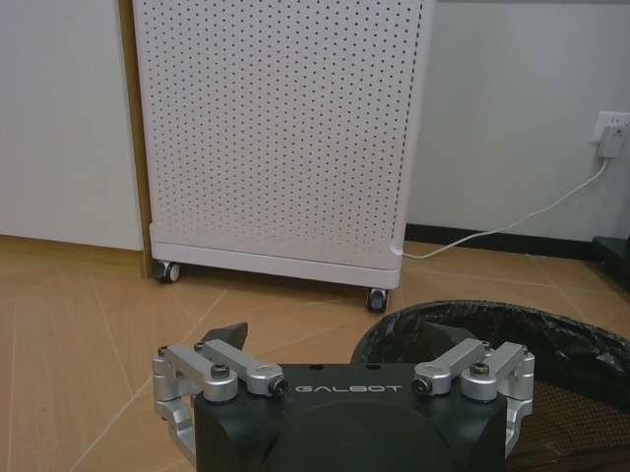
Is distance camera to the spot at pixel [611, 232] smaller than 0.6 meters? no
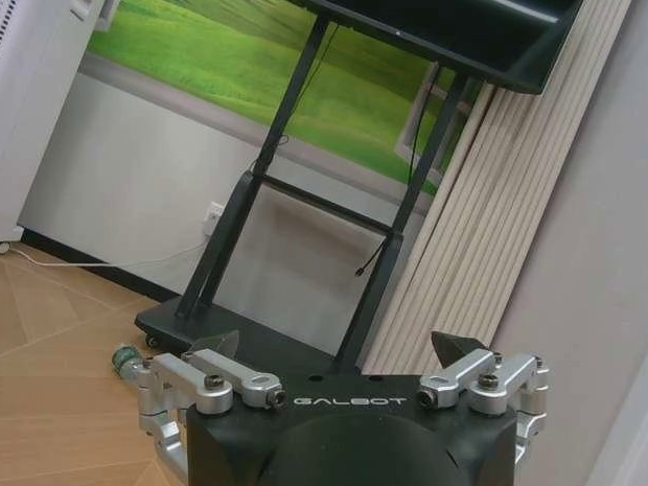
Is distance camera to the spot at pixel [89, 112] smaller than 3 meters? yes
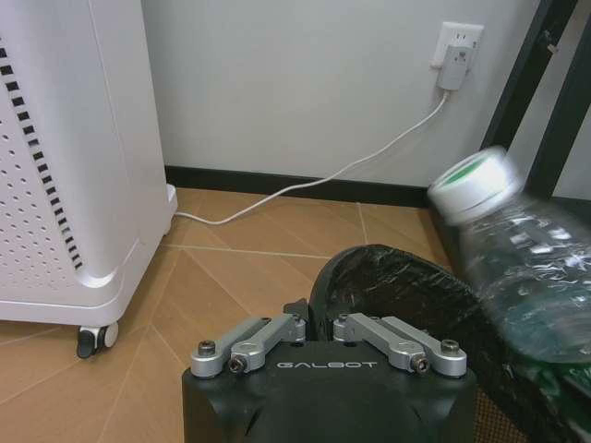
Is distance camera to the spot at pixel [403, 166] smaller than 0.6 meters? no
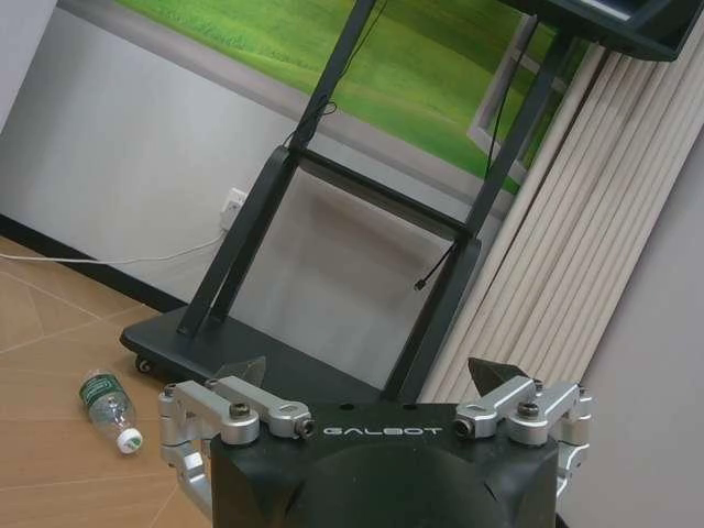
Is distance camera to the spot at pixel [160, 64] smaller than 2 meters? yes
